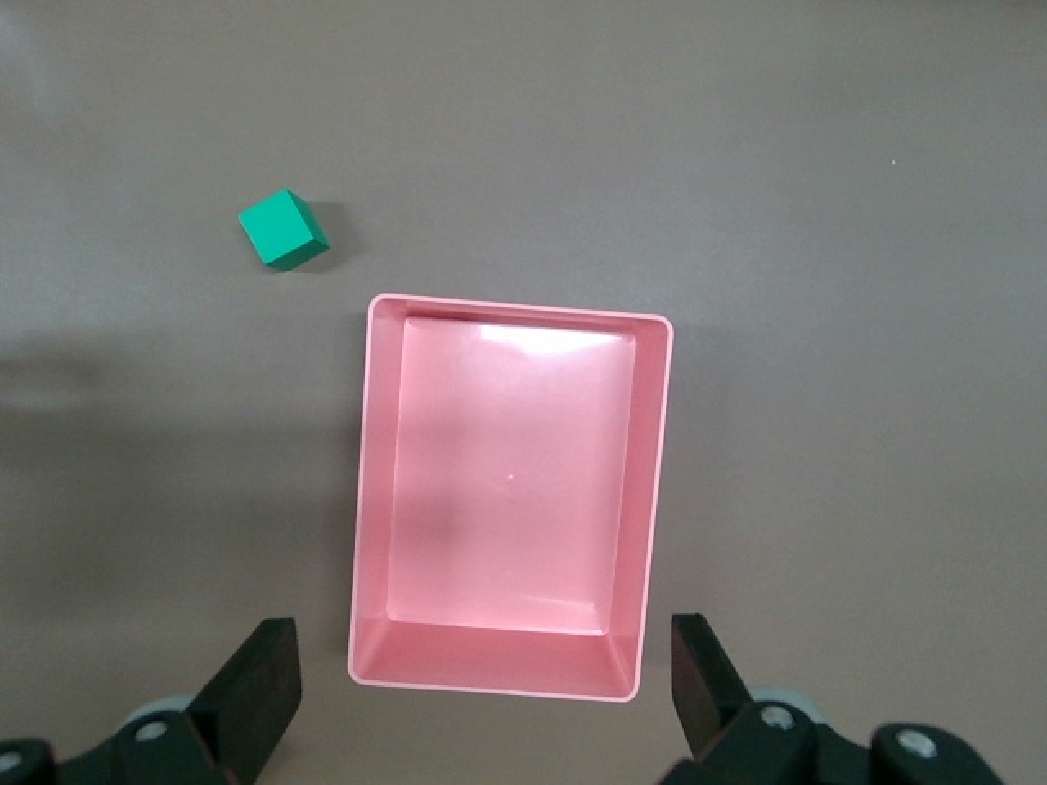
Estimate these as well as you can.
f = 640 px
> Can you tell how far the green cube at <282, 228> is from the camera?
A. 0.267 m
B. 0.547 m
B.
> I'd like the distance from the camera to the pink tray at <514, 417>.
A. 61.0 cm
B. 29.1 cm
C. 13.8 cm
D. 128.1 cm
A.
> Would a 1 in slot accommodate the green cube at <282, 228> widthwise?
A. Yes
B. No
B.
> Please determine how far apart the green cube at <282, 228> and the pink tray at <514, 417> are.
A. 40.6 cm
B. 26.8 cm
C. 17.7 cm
B.
